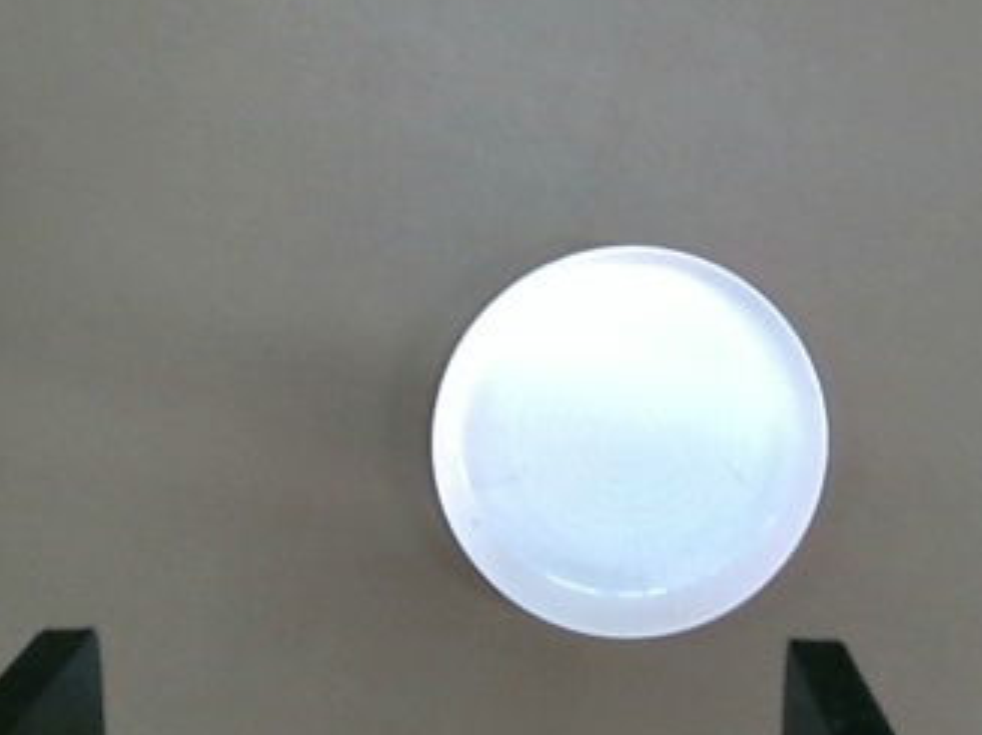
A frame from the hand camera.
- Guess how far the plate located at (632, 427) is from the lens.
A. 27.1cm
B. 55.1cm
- B.
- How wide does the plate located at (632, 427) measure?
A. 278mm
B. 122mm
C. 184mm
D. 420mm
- C.
